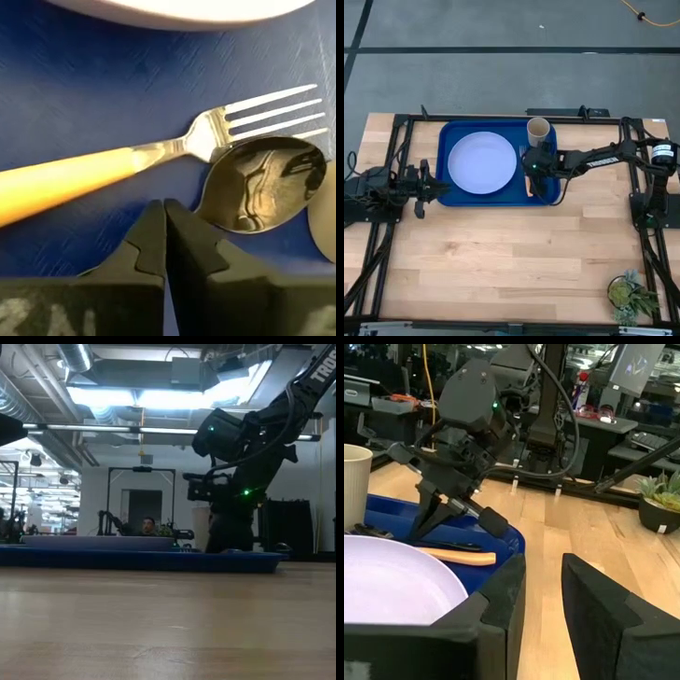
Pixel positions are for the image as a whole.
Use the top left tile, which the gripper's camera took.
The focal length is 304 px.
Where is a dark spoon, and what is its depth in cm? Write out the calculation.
Position in the image: (262, 182)
Edges: (241, 232), (283, 138)
Apparent size = sqrt((283 - 241)^2 + (232 - 138)^2) = 103 px
Actual size: about 4.4 cm
Depth = focal length * actual size / apparent size = 304 * 4.4 / 103 = 13.0 cm
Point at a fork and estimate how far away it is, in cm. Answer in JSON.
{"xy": [24, 190], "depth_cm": 8.6}
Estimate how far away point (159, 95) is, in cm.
12.0
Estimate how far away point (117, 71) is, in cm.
11.3
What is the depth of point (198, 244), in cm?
7.3
